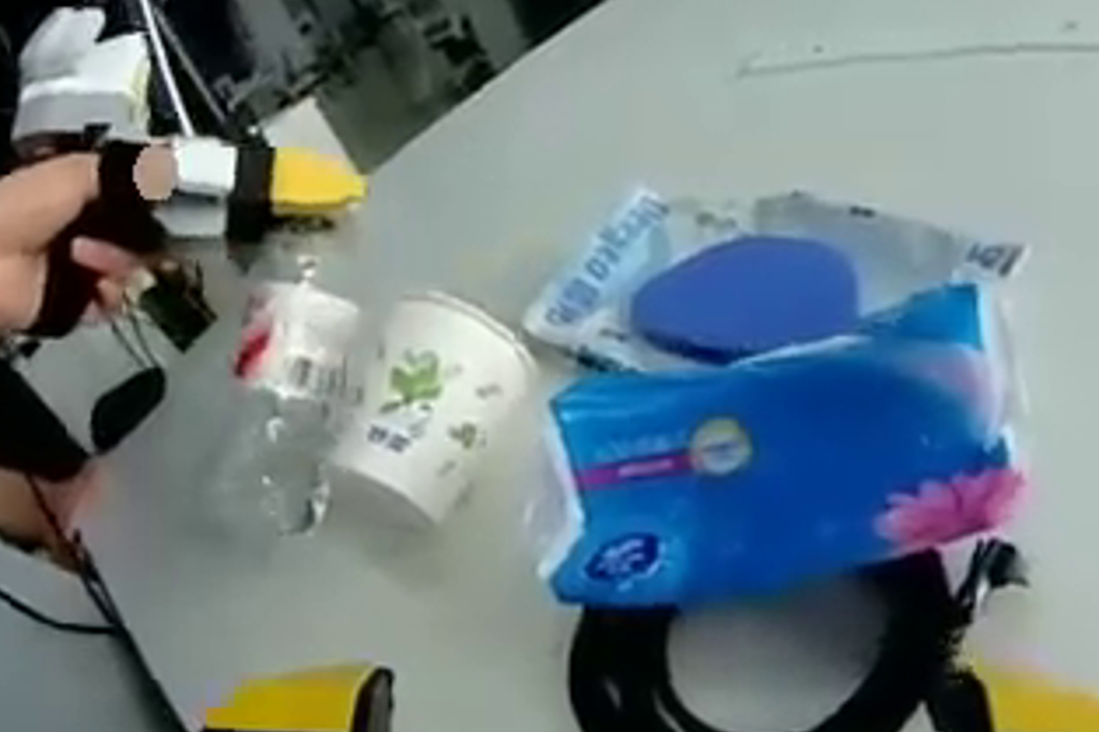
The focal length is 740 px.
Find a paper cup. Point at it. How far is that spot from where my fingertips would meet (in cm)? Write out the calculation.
Where the fingertips would meet: at (718, 654), depth ≈ 12.8 cm
Paper cup: at (442, 380), depth ≈ 27.7 cm
Ahead = object depth − fingertip depth = 27.7 − 12.8 = 14.9 cm
Right of the fingertips ≈ -9.4 cm
Down from the fingertips ≈ -4.5 cm
Distance = √(ahead² + right² + down²) = √(14.9² + (-9.4)² + (-4.5)²) = 18.2 cm
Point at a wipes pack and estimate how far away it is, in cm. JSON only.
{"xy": [785, 467], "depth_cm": 19.6}
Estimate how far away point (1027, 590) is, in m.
0.175
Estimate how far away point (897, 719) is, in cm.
15.6
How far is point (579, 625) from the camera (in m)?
0.218
